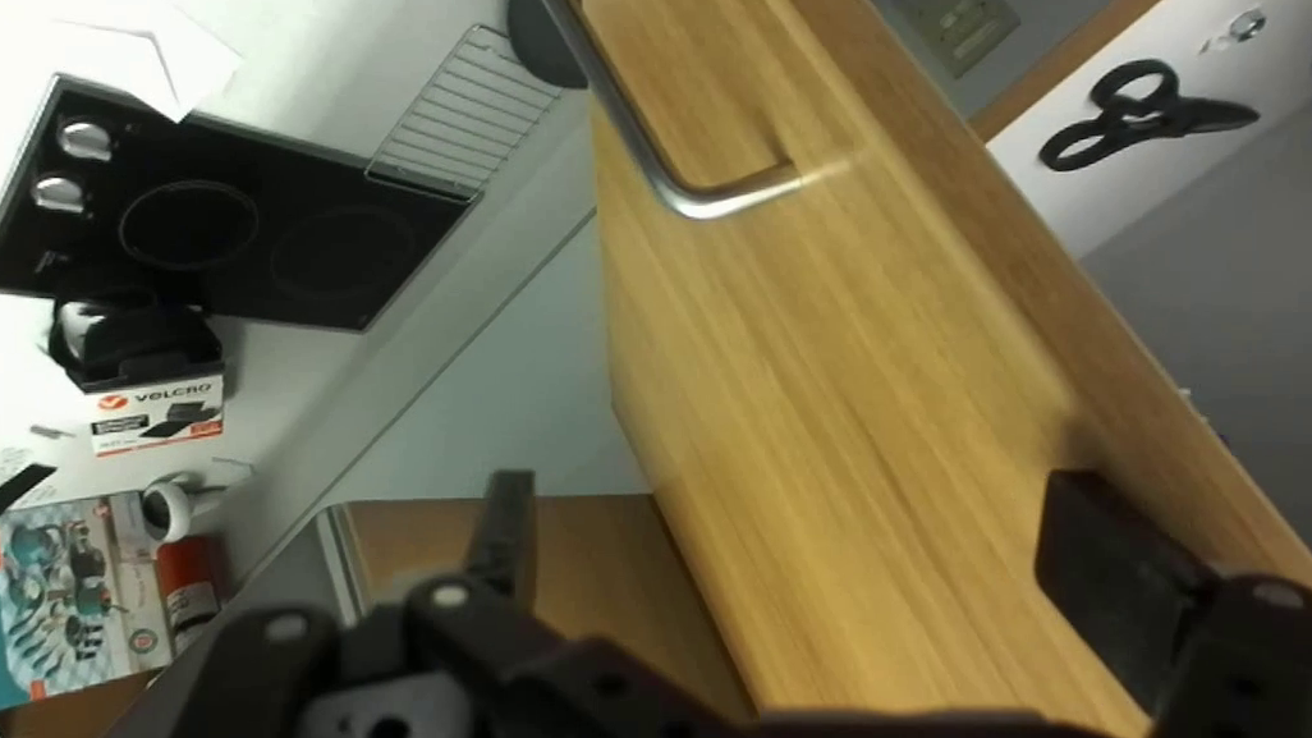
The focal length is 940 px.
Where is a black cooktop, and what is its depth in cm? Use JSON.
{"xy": [235, 219], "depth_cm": 105.3}
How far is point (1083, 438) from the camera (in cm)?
15.1
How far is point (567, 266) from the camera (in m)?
1.185
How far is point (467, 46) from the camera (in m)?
0.988
